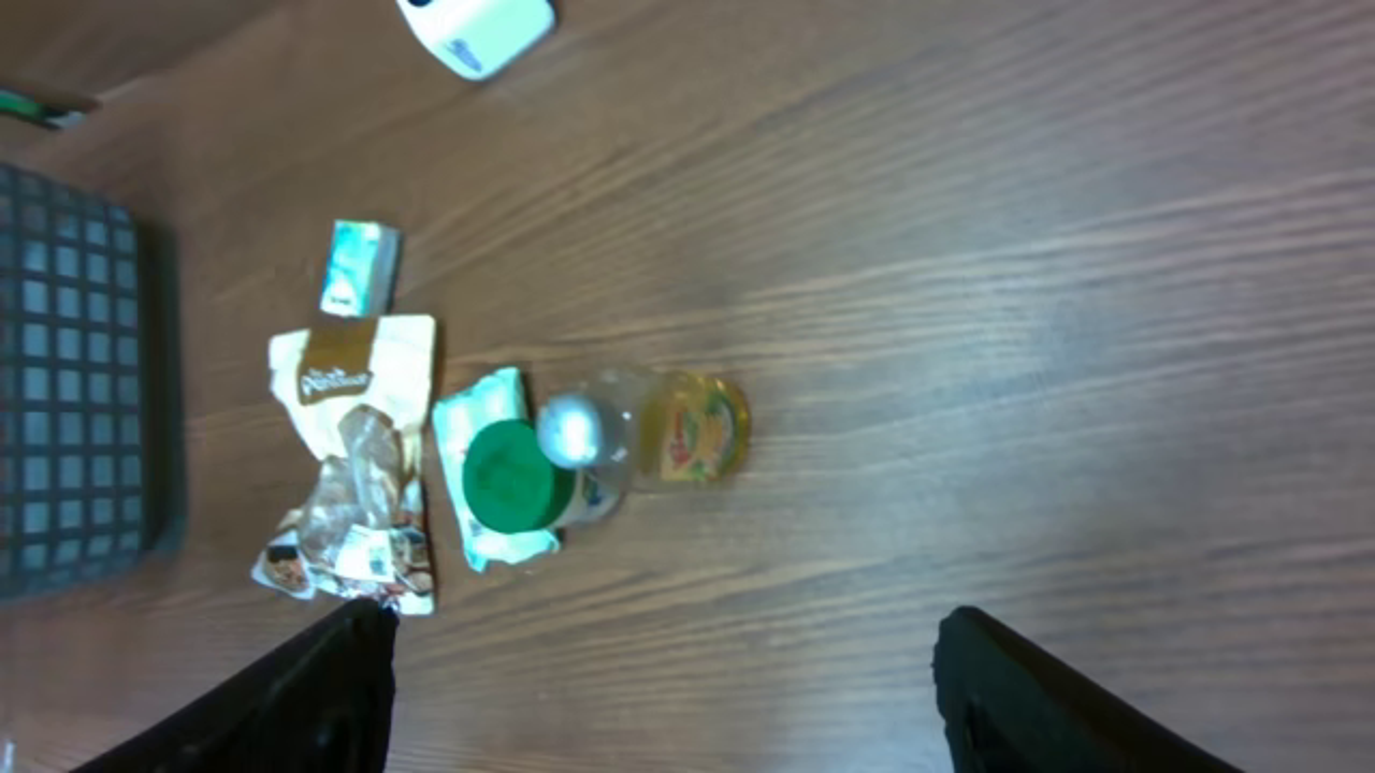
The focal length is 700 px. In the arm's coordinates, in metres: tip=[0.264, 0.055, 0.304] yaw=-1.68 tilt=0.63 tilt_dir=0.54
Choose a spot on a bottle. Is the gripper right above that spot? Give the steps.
Bottle: pixel (647, 428)
Spot straight below the gripper: (915, 481)
Error right in the image ≈ -0.104 m
Error up in the image ≈ 0.029 m
Image right, in the arm's axes = (cos(yaw), sin(yaw)) = (cos(-1.68), sin(-1.68)) = (-0.109, -0.994)
Image up, in the arm's axes = (-sin(yaw), cos(yaw)) = (0.994, -0.109)
Move = error right × image right + error up × image up = -0.104 × (-0.109, -0.994) + 0.029 × (0.994, -0.109) = (0.040, 0.100) m
Target = tip + move = (0.264, 0.055) + (0.040, 0.100) = (0.304, 0.155) m
Distance to move = √(0.040² + 0.100²) = 0.108 m
Lined up (within 0.02 m)? 0.108 ≥ 0.02, so no
